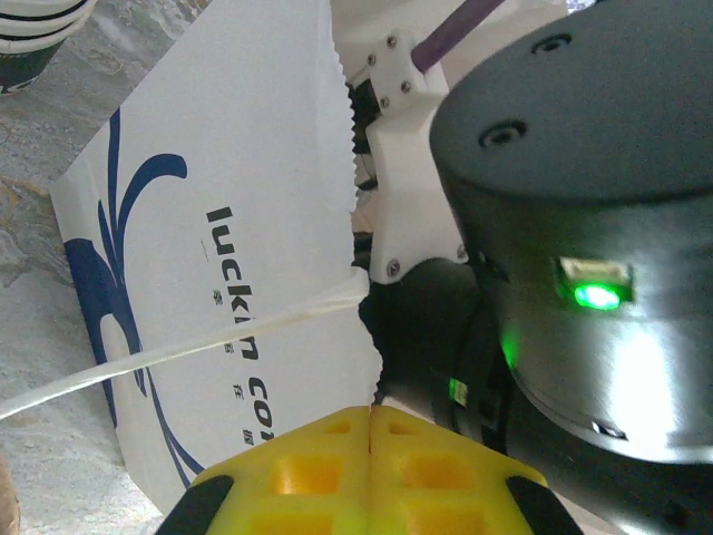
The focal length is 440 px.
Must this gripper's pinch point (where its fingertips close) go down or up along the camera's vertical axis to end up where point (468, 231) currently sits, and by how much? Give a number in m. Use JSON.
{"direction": "up", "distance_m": 0.040}

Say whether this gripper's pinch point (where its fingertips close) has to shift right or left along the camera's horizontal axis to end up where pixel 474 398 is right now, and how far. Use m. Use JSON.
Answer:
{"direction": "right", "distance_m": 0.029}

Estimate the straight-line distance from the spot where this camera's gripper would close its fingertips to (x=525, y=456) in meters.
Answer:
0.045

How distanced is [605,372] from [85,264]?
290mm

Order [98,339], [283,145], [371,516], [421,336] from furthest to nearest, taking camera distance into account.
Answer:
[98,339] > [421,336] > [283,145] > [371,516]

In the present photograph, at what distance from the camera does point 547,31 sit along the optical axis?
2.92 inches

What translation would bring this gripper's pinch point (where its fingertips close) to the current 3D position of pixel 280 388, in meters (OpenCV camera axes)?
(-0.027, 0.003, 0.047)

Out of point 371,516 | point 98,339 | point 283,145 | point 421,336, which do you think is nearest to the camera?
point 371,516

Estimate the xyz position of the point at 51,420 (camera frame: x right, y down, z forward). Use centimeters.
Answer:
(-20.6, 10.1, 28.6)

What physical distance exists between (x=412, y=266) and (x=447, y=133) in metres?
0.092

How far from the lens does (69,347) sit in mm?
296

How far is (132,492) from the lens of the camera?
0.315m

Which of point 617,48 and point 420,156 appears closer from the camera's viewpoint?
point 617,48

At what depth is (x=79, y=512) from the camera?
293 mm

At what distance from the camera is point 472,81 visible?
0.074 metres

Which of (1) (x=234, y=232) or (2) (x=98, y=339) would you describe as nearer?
(1) (x=234, y=232)

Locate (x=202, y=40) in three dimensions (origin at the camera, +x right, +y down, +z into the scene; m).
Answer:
(-0.049, -0.069, 0.132)

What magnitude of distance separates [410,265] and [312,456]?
9.5cm

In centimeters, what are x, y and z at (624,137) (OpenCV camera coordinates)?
(3.0, -1.5, 4.9)

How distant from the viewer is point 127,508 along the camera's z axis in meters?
0.313

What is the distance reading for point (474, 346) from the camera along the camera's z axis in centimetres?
12.3

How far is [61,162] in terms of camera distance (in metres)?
0.299

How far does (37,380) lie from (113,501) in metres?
0.101

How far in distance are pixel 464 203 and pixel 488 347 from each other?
0.227ft

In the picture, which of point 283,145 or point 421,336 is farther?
point 421,336

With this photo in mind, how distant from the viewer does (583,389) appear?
6.8 cm

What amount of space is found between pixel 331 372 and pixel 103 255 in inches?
7.24
